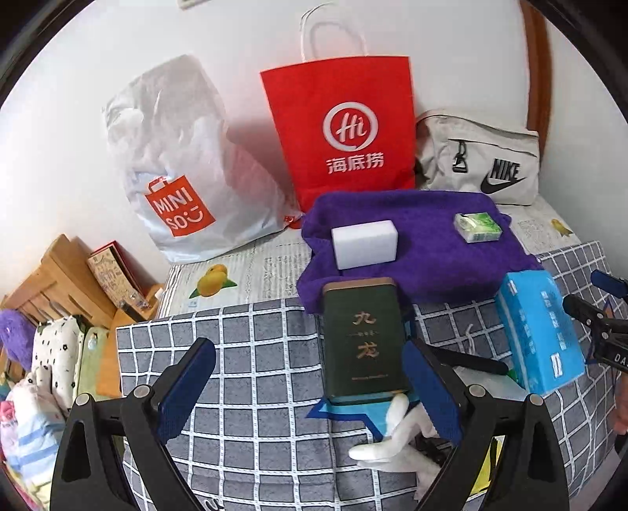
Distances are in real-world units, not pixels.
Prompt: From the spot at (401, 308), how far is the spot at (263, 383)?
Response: Close to 189 millimetres.

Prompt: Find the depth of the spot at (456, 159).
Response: The depth is 352 millimetres.

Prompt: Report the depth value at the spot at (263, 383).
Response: It's about 255 millimetres away.

